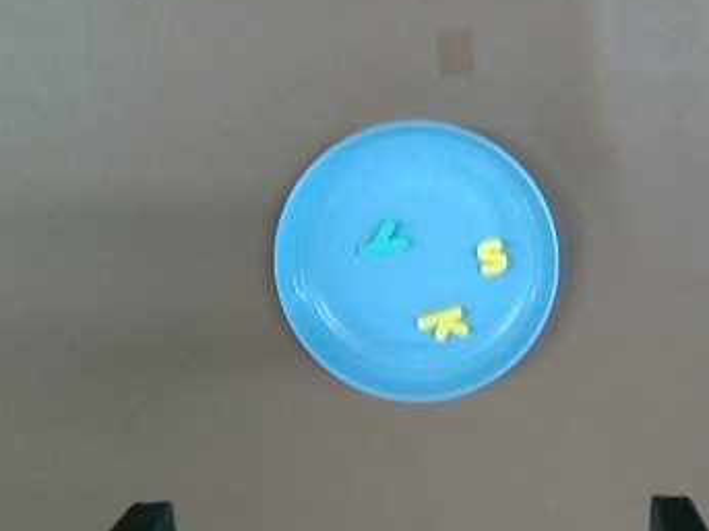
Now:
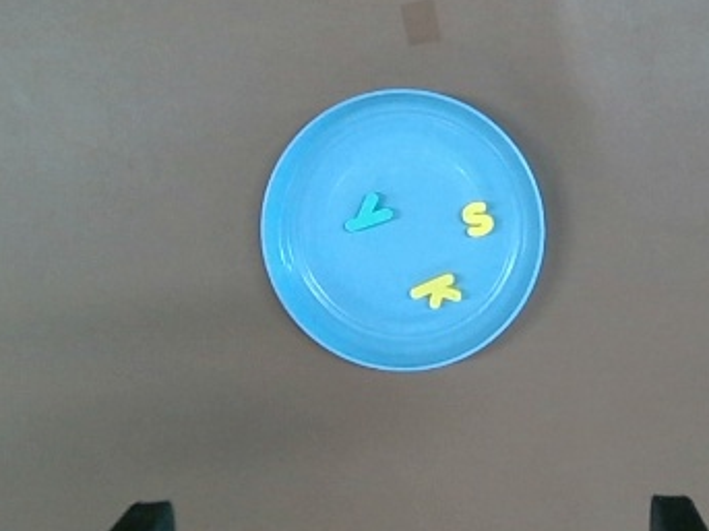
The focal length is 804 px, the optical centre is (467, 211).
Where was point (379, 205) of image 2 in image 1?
[395, 232]
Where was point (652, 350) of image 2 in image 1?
[648, 400]
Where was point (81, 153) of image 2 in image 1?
[96, 149]
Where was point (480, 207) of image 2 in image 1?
[496, 245]
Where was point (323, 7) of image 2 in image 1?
[358, 27]
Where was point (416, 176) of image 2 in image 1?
[435, 208]
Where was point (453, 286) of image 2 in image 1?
[461, 320]
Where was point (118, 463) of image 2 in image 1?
[107, 460]
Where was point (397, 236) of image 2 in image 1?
[410, 265]
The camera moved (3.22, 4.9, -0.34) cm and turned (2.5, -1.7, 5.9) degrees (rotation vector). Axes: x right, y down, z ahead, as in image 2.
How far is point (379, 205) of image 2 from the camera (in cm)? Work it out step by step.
Same point in image 1: (395, 232)
Lens distortion: small
Without the rotation = (395, 232) rotated by (-2.5, 1.7, -5.9) degrees = (423, 273)
Shift in y = 273 - 205 = 68 px
Pixels from centre = 273 - 211 = 62 px
Depth = (focal length * move down - pixels from centre * move ahead) / shift = (804 * 4.9 - 62 * (-0.34)) / 68 = (3939.6 - (-21.08)) / 68 = 3960.68 / 68 = 58.2 cm
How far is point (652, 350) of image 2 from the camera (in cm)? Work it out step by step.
Same point in image 1: (648, 400)
Lens distortion: small
Without the rotation = (648, 400) rotated by (-2.5, 1.7, -5.9) degrees = (696, 418)
Shift in y = 418 - 350 = 68 px
Pixels from centre = 418 - 211 = 207 px
Depth = (focal length * move down - pixels from centre * move ahead) / shift = (804 * 4.9 - 207 * (-0.34)) / 68 = (3939.6 - (-70.38)) / 68 = 4009.98 / 68 = 59.0 cm
